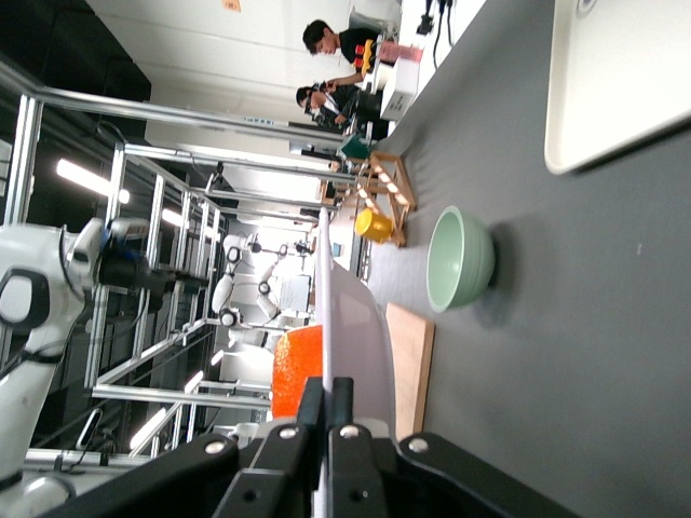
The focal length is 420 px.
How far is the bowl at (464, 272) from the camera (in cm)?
51.5
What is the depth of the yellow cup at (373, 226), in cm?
106.1
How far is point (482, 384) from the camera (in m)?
0.51
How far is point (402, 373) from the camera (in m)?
0.82
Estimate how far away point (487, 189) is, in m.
0.57
